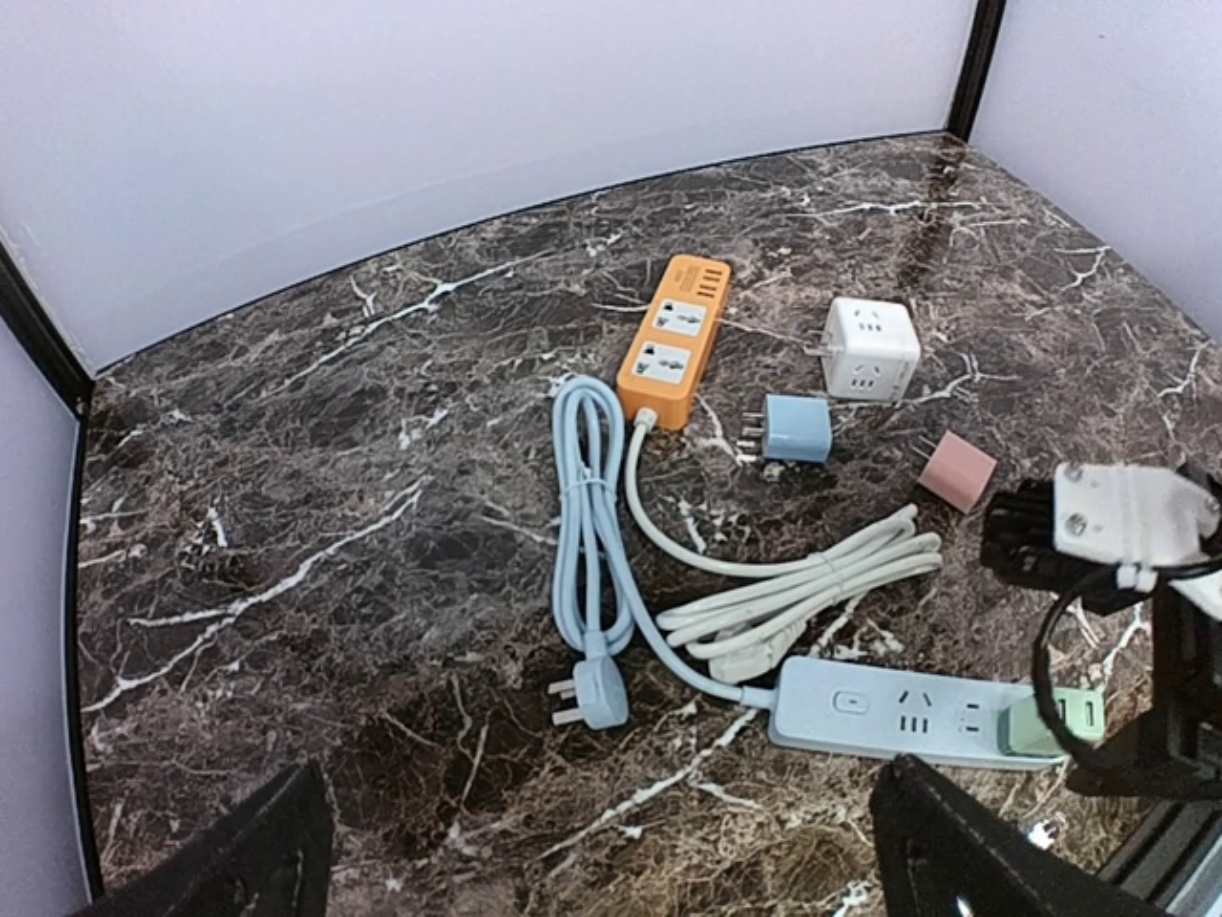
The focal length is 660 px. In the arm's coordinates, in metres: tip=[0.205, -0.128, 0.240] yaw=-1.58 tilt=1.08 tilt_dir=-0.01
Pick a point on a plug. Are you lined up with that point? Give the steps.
Plug: at (596, 682)
Spot straight below the gripper: (612, 868)
Error right in the image: about -0.006 m
Error up in the image: about 0.088 m
Image right, in the arm's axes = (cos(yaw), sin(yaw)) = (cos(-1.58), sin(-1.58)) = (-0.009, -1.000)
Image up, in the arm's axes = (-sin(yaw), cos(yaw)) = (1.000, -0.009)
Move = error right * image right + error up * image up = -0.006 * (-0.009, -1.000) + 0.088 * (1.000, -0.009) = (0.088, 0.005) m
Target = tip + move = (0.205, -0.128) + (0.088, 0.005) = (0.293, -0.123) m
Length of the move = sqrt(0.088^2 + 0.005^2) = 0.088 m
Lined up (within 0.02 m)? 0.088 >= 0.02, so no
